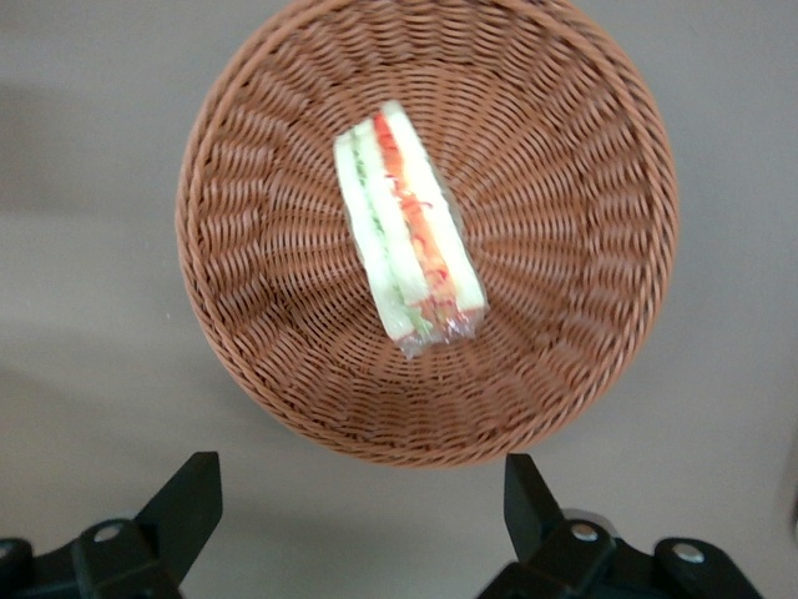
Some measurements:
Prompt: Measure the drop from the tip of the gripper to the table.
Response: The drop is 18.9 cm.

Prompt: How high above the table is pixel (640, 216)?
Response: Its height is 4.9 cm.

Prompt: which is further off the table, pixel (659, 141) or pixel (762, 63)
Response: It's pixel (659, 141).

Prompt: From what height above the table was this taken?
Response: The camera is at 33.8 cm.

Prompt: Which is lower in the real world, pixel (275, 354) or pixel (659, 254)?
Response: It's pixel (275, 354).

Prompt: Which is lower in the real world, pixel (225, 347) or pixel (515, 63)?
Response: Pixel (515, 63) is lower.

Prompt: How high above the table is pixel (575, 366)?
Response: Its height is 4.1 cm.

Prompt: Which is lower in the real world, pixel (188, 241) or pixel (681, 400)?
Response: Pixel (681, 400) is lower.

